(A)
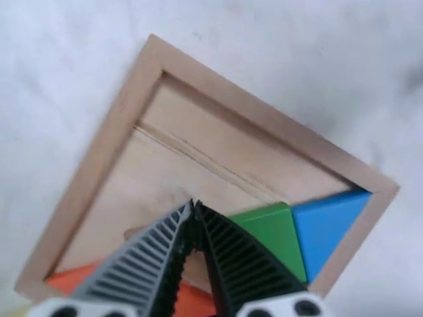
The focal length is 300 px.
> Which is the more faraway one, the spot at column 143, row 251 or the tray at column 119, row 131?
It would be the tray at column 119, row 131.
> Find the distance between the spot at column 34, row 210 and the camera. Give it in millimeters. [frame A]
Approximately 132mm.
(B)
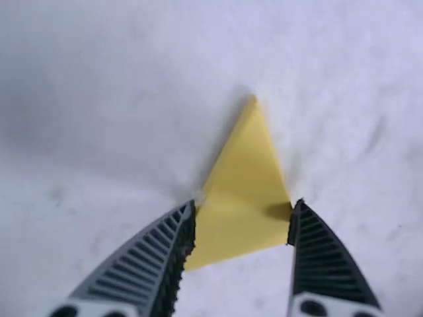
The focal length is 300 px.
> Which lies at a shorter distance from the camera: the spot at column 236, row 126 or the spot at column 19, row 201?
The spot at column 236, row 126 is closer.
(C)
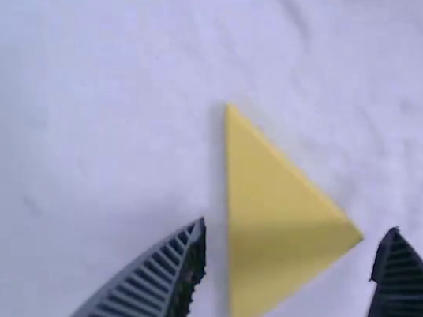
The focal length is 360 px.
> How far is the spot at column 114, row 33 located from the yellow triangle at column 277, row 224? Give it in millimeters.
Around 83mm.
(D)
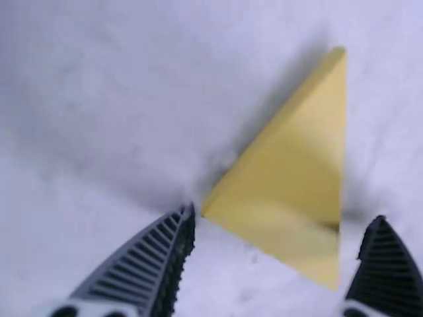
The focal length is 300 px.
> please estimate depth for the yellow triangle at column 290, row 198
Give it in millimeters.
Roughly 119mm.
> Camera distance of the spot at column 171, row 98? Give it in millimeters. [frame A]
It's 124mm away.
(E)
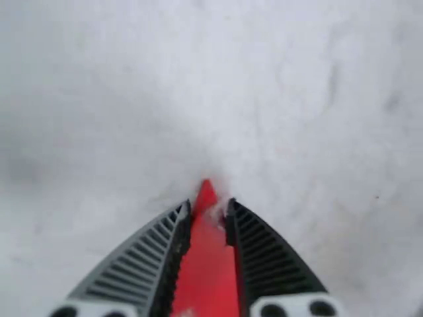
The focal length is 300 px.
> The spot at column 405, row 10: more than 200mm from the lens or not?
No.
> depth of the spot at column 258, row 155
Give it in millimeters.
I'd say 120mm.
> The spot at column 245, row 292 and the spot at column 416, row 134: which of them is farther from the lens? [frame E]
The farther one is the spot at column 416, row 134.
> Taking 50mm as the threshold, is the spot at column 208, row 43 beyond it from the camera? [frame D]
Yes.
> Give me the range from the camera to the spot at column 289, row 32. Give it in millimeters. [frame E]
Roughly 100mm from the viewpoint.
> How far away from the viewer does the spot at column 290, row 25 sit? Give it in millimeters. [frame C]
Somewhere near 113mm.
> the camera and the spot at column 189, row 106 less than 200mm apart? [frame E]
Yes.
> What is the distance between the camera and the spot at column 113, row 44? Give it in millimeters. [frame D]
That's 97mm.
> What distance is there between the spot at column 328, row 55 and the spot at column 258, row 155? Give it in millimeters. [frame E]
It's about 44mm.
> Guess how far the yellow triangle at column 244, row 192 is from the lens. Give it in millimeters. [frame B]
Maybe 119mm.
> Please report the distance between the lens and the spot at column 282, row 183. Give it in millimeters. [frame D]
The camera is 116mm from the spot at column 282, row 183.
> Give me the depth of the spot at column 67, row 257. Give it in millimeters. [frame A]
Around 136mm.
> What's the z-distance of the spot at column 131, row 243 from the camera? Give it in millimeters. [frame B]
The camera is 97mm from the spot at column 131, row 243.
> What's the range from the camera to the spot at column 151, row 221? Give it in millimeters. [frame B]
Roughly 146mm.
